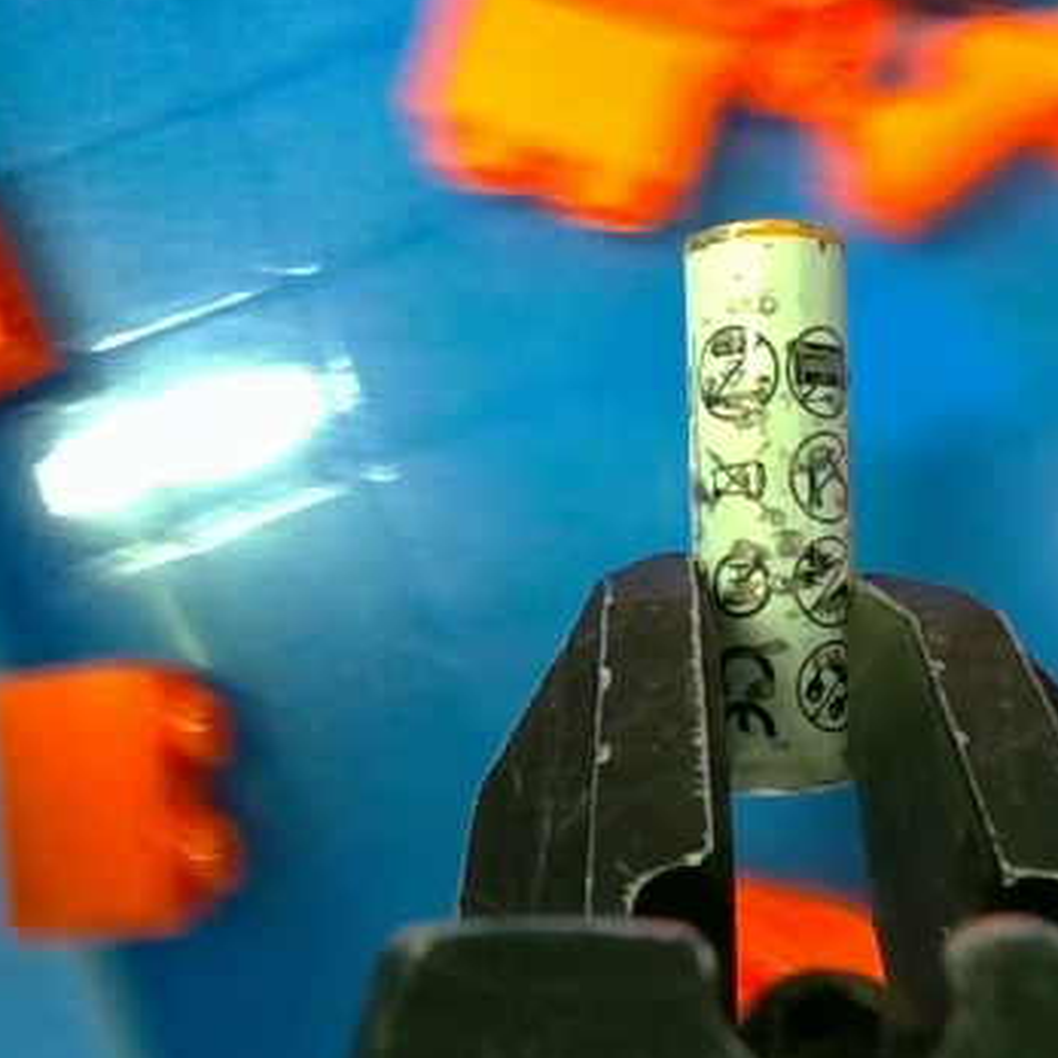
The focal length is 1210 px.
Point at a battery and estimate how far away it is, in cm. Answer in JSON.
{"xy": [766, 278], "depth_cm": 11.0}
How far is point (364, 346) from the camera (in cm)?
14.6
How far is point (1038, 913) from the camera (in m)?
0.067
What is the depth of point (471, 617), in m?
0.143
